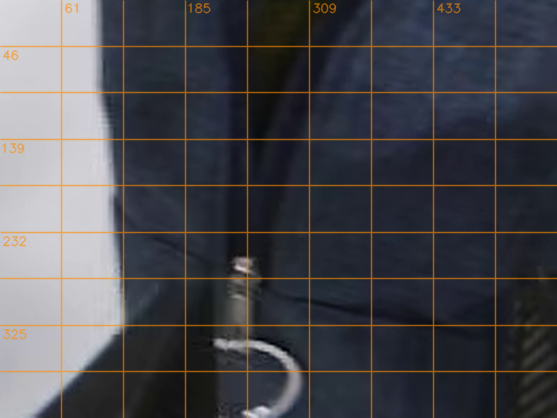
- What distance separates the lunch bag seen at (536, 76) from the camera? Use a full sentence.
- The estimated depth of the lunch bag seen at (536, 76) from the camera is 0.181 metres.
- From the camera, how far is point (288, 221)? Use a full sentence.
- Looking through the camera, point (288, 221) is about 0.221 metres away.
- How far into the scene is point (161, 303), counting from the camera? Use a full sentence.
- Along the camera's viewing axis, point (161, 303) is 0.110 metres out.
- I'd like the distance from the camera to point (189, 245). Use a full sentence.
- In camera coordinates, point (189, 245) has a depth of 0.247 metres.
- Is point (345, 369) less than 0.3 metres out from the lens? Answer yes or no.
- yes
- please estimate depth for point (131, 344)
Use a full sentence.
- From the viewpoint of this photo, point (131, 344) is 0.102 metres away.
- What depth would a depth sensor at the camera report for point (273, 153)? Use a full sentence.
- The distance from the camera to point (273, 153) is 0.213 metres.
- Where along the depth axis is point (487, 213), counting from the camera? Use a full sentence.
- As far as I can tell, point (487, 213) is 0.195 metres from the camera.
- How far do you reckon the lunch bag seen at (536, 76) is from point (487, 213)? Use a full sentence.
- The segment joining the lunch bag seen at (536, 76) and point (487, 213) has a length of 0.029 metres.
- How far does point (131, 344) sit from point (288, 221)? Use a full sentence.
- The Euclidean distance from point (288, 221) to point (131, 344) measures 0.121 metres.
